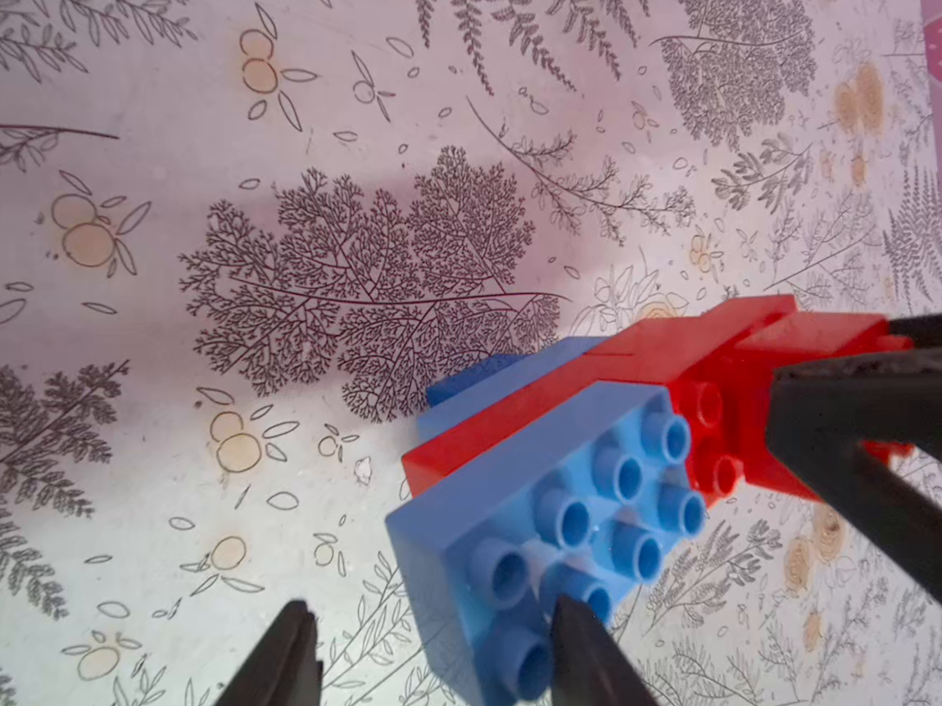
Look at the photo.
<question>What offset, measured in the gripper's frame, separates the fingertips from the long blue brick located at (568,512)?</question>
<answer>0.8 inches right, 0.7 inches up, 0.2 inches forward.</answer>
